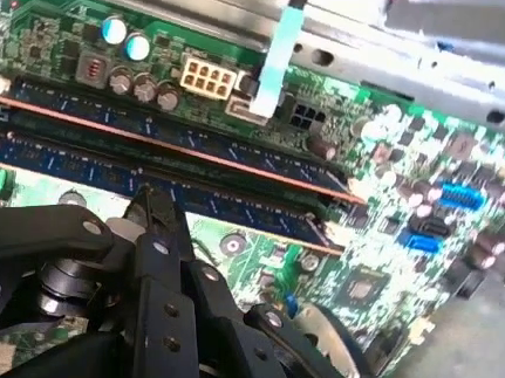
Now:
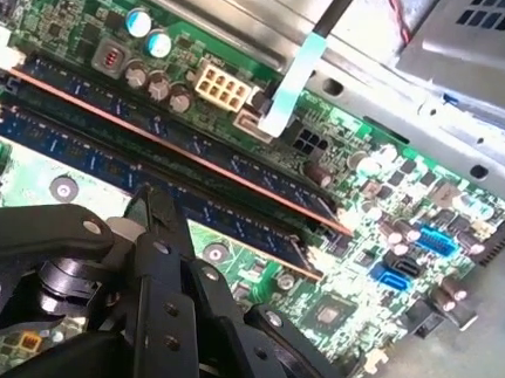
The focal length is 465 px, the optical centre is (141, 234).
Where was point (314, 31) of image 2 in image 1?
[290, 4]
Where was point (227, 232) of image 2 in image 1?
[237, 221]
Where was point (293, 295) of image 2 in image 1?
[320, 275]
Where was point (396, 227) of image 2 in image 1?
[415, 188]
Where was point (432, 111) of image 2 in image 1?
[433, 63]
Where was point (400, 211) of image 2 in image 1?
[417, 171]
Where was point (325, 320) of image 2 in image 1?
[358, 295]
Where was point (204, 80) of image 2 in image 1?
[188, 74]
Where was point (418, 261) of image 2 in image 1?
[447, 220]
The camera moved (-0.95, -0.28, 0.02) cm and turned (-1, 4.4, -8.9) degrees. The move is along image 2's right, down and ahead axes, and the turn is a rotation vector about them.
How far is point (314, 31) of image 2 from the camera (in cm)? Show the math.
Same point in image 1: (290, 4)
Lens distortion: small
With the camera's turn undone = (290, 4) rotated by (1, -4.4, 8.9) degrees = (286, 22)
Parallax in x = 286 - 314 = -28 px
Pixels from centre = 286 - 141 = 145 px
Depth = (focal length * move right - pixels from centre * move ahead) / parallax = (465 * (-0.95) - 145 * 0.02) / (-28) = (-441.75 - 2.9) / (-28) = -444.65 / (-28) = 15.9 cm
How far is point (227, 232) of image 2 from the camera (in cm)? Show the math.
Same point in image 1: (237, 221)
Lens distortion: small
With the camera's turn undone = (237, 221) rotated by (1, -4.4, 8.9) degrees = (202, 225)
Parallax in x = 202 - 227 = -25 px
Pixels from centre = 202 - 141 = 61 px
Depth = (focal length * move right - pixels from centre * move ahead) / parallax = (465 * (-0.95) - 61 * 0.02) / (-25) = (-441.75 - 1.22) / (-25) = -442.97 / (-25) = 17.7 cm
